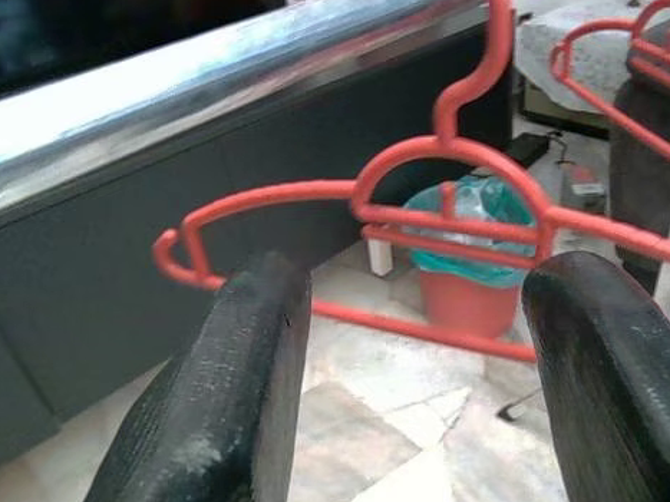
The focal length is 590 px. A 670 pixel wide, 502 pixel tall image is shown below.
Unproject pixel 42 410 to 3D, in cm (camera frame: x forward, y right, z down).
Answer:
(85.8, -41.5, 22.8)

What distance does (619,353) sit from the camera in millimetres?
65

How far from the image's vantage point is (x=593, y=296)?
0.076 metres

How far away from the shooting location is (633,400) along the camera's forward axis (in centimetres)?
6.1

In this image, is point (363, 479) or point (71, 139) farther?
point (363, 479)

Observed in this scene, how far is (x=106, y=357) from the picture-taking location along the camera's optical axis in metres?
0.887

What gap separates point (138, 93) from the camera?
5.28 inches

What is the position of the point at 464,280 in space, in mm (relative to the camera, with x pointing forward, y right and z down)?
(1038, 236, 54)

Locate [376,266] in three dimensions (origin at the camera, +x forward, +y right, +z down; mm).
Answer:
(1357, 100, 36)

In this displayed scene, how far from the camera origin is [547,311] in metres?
0.088

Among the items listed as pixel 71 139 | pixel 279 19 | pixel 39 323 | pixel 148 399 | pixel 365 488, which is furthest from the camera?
pixel 365 488

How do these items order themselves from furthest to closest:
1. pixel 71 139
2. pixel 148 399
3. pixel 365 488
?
1. pixel 365 488
2. pixel 71 139
3. pixel 148 399

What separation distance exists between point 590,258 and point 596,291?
13 mm

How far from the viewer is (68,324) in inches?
32.97

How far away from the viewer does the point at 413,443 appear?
99.9cm

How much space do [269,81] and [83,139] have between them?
54 mm

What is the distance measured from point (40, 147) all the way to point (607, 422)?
0.118m

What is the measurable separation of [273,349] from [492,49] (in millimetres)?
156

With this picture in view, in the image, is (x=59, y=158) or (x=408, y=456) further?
(x=408, y=456)

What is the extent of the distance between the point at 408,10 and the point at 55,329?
2.583 ft

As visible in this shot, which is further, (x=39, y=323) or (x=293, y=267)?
(x=39, y=323)

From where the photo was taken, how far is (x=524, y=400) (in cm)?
102.7

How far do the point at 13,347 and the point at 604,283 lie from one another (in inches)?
34.40
